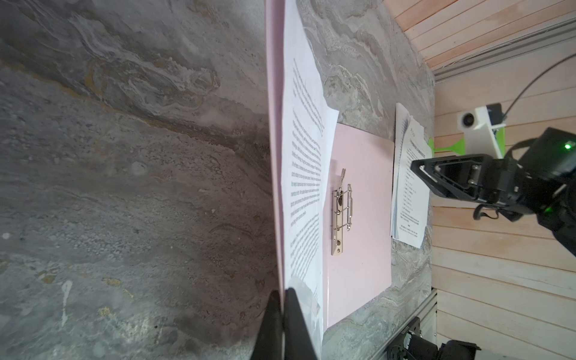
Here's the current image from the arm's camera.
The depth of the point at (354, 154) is 14 inches.
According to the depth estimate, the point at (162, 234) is 7 inches from the camera.
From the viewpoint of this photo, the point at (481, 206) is 12 inches away.
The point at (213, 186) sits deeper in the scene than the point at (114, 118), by 2 inches.
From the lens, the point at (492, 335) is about 25 inches away.
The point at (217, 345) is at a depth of 8 inches.
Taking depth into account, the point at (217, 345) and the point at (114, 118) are 8 inches apart.
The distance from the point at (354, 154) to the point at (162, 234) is 12 inches.
